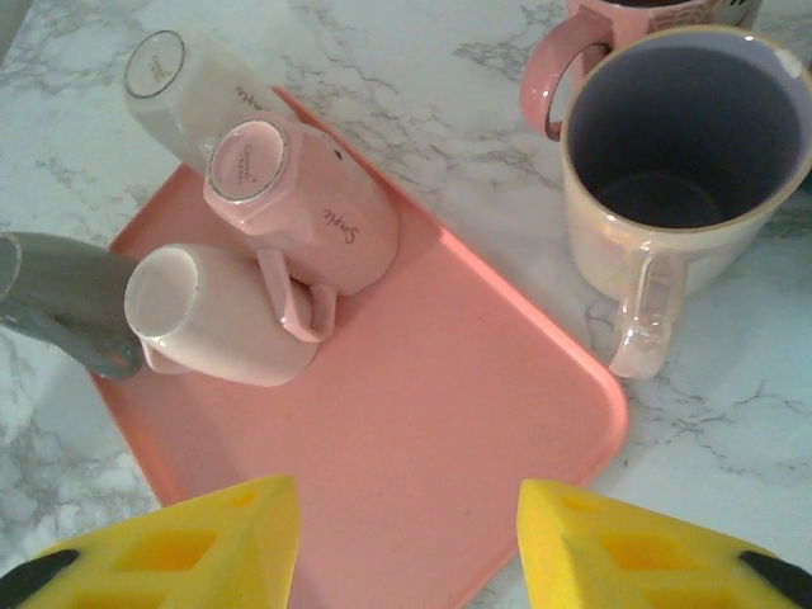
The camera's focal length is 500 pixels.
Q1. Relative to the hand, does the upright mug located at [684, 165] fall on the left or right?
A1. right

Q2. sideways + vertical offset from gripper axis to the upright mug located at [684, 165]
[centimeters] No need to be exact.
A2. 15 to the right, then 3 up

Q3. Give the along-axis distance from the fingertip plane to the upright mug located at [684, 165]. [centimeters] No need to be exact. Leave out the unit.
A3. 21

